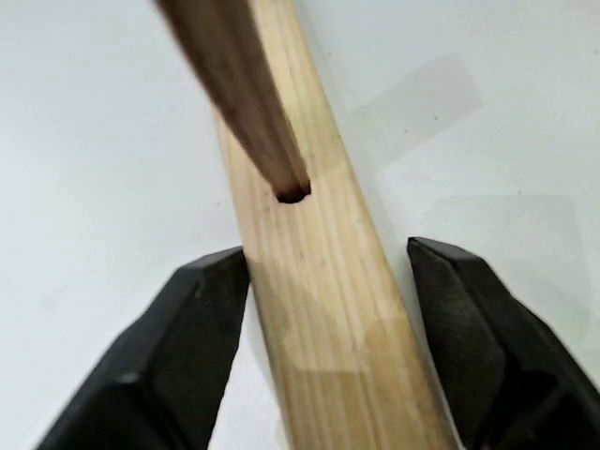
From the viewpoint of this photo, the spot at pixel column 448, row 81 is 0.119 meters away.
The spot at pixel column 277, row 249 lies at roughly 0.085 meters from the camera.
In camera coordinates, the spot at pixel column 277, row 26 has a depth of 0.110 meters.
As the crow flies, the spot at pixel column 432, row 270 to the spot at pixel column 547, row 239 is 0.050 meters.
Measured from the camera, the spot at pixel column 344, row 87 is 0.123 meters away.
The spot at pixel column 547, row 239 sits 0.097 meters from the camera.
